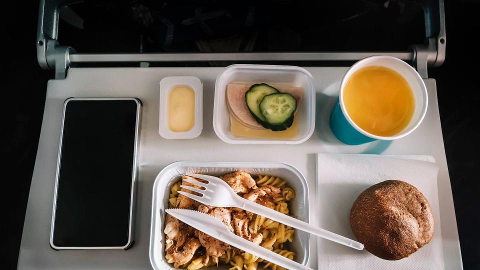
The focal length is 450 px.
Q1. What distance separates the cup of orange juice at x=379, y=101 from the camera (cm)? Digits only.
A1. 41.0

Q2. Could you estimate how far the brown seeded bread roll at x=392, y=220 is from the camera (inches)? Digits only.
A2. 15.6

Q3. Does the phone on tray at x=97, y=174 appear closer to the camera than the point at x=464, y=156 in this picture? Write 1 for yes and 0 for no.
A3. 1

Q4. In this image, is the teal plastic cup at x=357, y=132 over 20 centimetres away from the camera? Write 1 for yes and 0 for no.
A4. 1

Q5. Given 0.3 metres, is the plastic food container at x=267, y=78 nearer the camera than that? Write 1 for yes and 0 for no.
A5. 0

